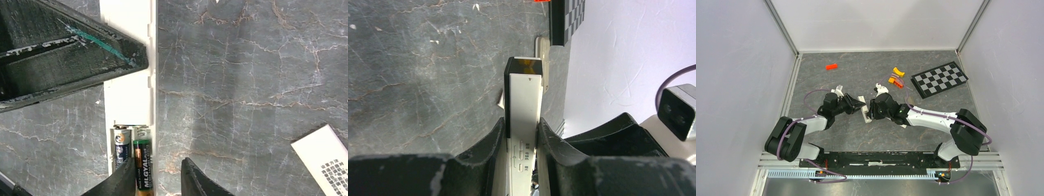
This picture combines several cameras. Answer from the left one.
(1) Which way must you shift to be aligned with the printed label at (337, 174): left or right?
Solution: Right
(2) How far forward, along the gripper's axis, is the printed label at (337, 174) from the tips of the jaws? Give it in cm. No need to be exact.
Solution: 1 centimeter
